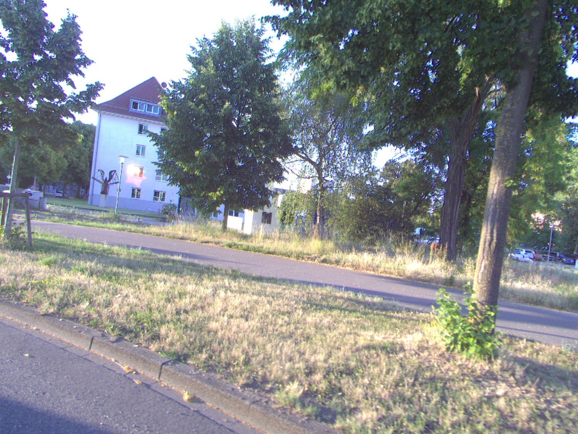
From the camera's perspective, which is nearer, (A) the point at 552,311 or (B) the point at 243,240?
(A) the point at 552,311

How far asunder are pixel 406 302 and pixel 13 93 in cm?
961

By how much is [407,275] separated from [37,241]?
10.2m

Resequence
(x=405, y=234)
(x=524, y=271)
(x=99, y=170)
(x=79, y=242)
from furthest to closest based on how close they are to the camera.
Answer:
(x=99, y=170), (x=405, y=234), (x=524, y=271), (x=79, y=242)

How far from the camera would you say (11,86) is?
27.5 ft

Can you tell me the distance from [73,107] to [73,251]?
324cm

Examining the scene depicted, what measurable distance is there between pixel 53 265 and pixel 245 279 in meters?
3.70

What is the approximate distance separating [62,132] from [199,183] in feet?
23.4

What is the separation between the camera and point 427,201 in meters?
22.8

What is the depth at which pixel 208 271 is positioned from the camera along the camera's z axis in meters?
8.71

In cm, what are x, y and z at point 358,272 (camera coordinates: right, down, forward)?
(220, 167, 1105)

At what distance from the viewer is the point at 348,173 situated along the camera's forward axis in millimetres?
19493

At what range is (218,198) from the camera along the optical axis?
15.1 m

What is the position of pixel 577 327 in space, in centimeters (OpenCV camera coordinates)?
(590, 217, 693)

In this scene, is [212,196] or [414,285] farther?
[212,196]

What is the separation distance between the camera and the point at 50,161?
2226 inches

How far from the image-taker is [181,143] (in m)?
14.9

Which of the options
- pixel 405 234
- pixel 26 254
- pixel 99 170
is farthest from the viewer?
pixel 99 170

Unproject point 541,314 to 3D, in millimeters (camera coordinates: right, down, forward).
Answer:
(5751, 2122, 7751)

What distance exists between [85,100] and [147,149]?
138 ft

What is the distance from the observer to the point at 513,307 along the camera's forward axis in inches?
316

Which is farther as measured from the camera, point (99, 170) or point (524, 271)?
point (99, 170)

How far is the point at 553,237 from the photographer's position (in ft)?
171
